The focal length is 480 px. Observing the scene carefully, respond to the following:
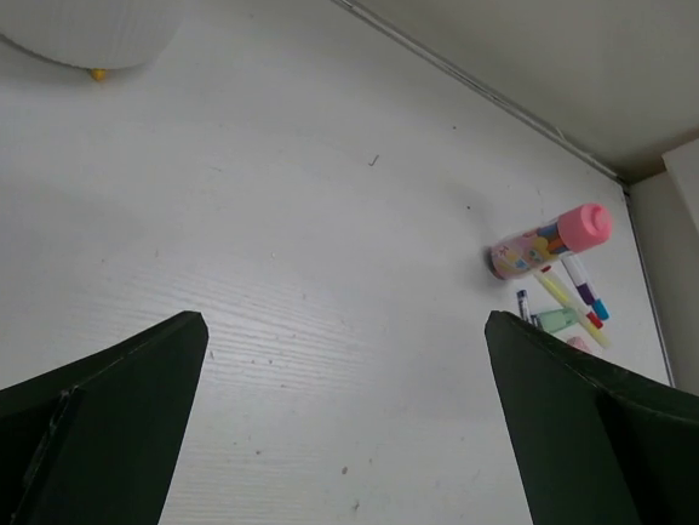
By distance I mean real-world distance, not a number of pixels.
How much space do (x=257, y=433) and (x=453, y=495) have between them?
18.8cm

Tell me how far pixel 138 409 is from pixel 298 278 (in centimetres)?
28.2

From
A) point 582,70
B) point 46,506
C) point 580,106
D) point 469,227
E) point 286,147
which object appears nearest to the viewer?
point 46,506

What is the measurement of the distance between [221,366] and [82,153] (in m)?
0.173

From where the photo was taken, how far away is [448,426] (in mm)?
422

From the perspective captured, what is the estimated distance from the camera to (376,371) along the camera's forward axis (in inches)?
15.72

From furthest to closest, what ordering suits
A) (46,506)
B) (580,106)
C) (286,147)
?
1. (580,106)
2. (286,147)
3. (46,506)

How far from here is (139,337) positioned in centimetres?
11.9

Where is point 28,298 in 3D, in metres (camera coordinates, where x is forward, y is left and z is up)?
(0.280, 0.188, -0.021)

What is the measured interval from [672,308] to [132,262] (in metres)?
0.813

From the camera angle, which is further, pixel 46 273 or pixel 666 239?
pixel 666 239

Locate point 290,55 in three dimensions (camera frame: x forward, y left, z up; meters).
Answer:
(0.473, 0.059, 0.205)

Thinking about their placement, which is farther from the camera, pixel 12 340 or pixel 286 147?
pixel 286 147

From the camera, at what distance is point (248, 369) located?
33.8 centimetres

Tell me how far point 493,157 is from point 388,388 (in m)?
0.366

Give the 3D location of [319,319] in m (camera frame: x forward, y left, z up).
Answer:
(0.385, 0.024, -0.046)

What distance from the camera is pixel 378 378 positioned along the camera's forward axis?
0.398 metres

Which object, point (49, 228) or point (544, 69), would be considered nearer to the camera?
point (49, 228)

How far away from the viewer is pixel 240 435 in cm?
31.9

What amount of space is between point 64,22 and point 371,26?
0.370 meters

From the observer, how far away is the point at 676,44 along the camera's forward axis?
610mm

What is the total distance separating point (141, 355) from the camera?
0.109 m

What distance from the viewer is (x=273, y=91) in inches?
17.43
